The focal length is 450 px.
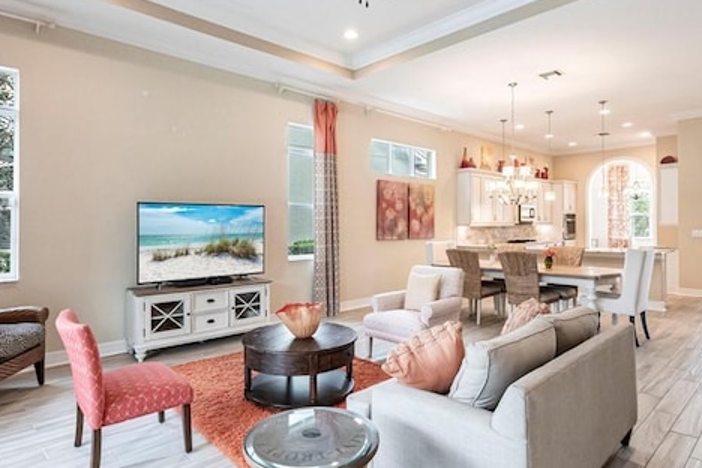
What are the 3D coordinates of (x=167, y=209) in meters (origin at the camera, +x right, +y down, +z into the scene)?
(-1.82, -0.25, 4.46)

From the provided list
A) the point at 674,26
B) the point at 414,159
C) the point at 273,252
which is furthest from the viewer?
the point at 414,159

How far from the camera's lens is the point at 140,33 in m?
4.34

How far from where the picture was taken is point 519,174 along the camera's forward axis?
21.9 ft

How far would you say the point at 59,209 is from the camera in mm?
4084

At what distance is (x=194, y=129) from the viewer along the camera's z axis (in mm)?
4916

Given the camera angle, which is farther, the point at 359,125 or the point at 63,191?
the point at 359,125

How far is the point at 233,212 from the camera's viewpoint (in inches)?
195

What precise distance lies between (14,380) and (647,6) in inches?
241

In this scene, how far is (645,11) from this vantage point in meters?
3.75

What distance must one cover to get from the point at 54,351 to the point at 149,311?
87 cm

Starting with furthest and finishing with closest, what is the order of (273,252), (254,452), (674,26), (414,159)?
(414,159) → (273,252) → (674,26) → (254,452)

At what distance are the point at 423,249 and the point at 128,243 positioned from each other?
4743 millimetres

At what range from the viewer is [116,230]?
442cm

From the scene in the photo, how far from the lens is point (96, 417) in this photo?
228cm

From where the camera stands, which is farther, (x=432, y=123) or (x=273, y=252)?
(x=432, y=123)

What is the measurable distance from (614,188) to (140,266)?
422 inches

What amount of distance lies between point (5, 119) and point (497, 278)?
5673 millimetres

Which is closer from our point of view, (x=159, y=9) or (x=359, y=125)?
(x=159, y=9)

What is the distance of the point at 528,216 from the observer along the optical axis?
32.2 feet

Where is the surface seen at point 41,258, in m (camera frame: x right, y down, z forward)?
(-2.72, 0.21, 4.01)

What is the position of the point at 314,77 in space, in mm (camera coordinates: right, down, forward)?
(-455, -1979, 5548)

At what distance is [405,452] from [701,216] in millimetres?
7804
